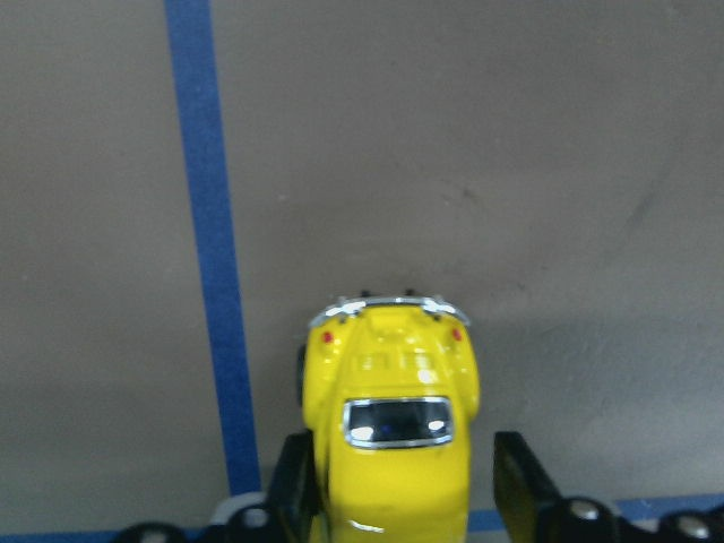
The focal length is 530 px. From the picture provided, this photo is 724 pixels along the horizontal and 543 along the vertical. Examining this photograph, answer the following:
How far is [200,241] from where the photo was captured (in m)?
0.14

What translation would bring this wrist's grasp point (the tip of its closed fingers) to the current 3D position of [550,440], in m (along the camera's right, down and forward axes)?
(0.051, -0.001, 0.017)

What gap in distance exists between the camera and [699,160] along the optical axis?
14.4 cm

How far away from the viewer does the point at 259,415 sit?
16.7cm

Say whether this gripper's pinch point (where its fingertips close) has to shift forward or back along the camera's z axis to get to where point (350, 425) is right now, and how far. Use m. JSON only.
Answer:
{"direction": "back", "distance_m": 0.027}

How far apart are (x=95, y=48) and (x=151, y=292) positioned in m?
0.06

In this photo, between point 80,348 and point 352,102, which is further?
point 80,348

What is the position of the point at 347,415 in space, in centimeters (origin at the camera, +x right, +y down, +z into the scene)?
(-0.4, 3.7, 13.3)

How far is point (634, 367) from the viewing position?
0.17 m

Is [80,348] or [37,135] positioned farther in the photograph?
[80,348]

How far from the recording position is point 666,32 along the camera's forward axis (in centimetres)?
13.2

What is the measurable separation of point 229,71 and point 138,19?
0.077 feet

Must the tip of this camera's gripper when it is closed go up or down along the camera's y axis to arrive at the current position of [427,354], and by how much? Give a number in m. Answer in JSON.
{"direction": "up", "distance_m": 0.036}

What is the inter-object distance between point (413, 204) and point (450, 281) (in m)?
0.03

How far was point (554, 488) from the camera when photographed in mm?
120

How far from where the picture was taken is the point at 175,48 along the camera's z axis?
0.13 metres

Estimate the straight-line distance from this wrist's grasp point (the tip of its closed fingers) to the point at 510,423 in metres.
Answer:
0.04

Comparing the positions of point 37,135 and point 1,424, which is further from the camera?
point 1,424

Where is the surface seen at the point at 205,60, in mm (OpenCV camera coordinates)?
(-39, -52, 129)

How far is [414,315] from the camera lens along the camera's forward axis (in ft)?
0.47

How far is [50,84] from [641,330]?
0.18 m

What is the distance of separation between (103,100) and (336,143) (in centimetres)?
5.9

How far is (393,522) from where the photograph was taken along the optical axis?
0.13m

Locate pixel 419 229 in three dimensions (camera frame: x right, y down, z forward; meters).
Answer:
(0.015, -0.012, 0.147)

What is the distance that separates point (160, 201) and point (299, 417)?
79mm
